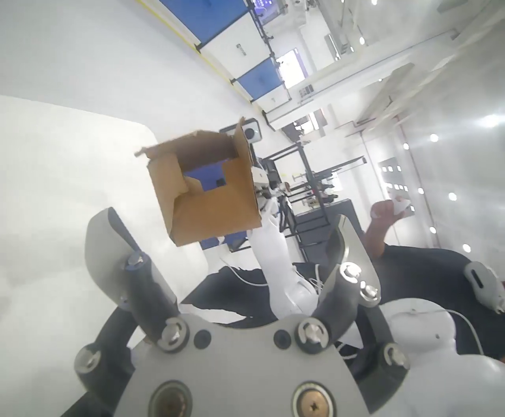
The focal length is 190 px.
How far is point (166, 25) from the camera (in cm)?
255.0
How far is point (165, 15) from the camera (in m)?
2.50
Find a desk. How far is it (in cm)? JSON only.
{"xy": [59, 157], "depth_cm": 39.6}
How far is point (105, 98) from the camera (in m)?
1.34
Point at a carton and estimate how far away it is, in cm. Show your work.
Location: (214, 209)
Endpoints: (190, 133), (219, 236)
Apparent size = sqrt((219 - 190)^2 + (236 - 133)^2) = 107 px
Actual size: about 8.7 cm
Depth = focal length * actual size / apparent size = 190 * 8.7 / 107 = 15.4 cm
